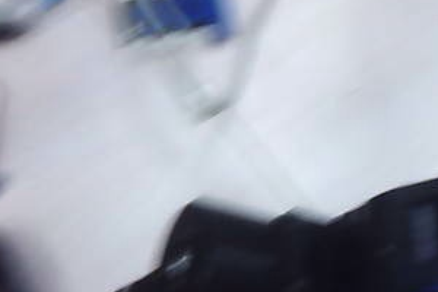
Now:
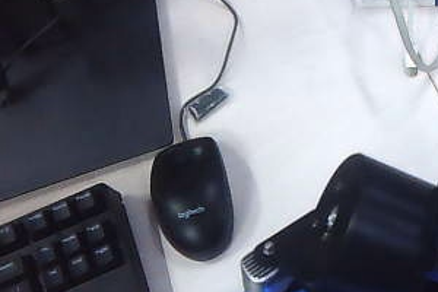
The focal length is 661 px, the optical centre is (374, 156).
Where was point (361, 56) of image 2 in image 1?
[147, 108]
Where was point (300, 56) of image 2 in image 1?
[79, 121]
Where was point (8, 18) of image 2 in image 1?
out of view
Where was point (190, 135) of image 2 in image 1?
out of view
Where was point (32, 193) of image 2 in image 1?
out of view
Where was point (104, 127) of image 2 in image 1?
out of view
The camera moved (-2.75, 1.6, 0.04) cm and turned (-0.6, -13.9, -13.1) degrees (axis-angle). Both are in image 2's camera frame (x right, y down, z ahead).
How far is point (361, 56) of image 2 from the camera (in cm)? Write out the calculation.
Same point in image 1: (147, 108)
Lens distortion: small
With the camera's turn undone = (147, 108) rotated by (0.6, 13.9, 13.1) degrees = (331, 73)
Parallax in x = 331 - 361 = -30 px
Pixels from centre = 331 - 374 = -43 px
Depth = (focal length * move right - pixels from centre * move ahead) / parallax = (661 * (-2.75) - (-43) * 0.04) / (-30) = (-1817.75 - (-1.72)) / (-30) = -1816.03 / (-30) = 60.5 cm
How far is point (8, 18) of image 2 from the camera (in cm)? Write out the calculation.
Same point in image 1: out of view, so can't triangulate
Estimated depth: about 59.9 cm
